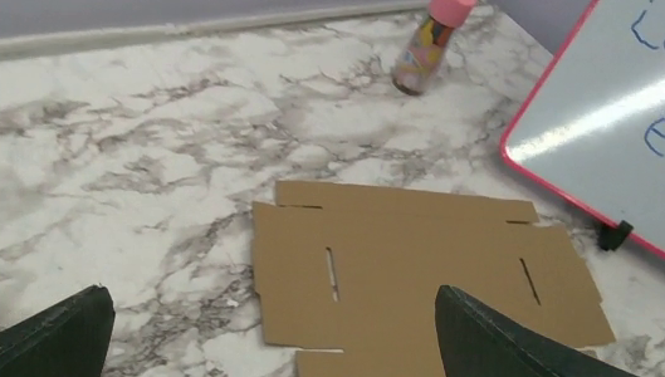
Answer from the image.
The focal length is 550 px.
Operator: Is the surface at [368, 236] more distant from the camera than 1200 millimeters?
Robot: No.
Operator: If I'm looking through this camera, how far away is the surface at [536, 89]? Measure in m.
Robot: 0.593 meters.
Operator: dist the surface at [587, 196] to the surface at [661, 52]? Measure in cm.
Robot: 15.8 centimeters.
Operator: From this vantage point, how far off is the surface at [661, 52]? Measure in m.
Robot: 0.573 meters.
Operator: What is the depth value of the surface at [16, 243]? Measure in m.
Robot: 0.373 meters.
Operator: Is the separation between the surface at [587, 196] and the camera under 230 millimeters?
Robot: No.
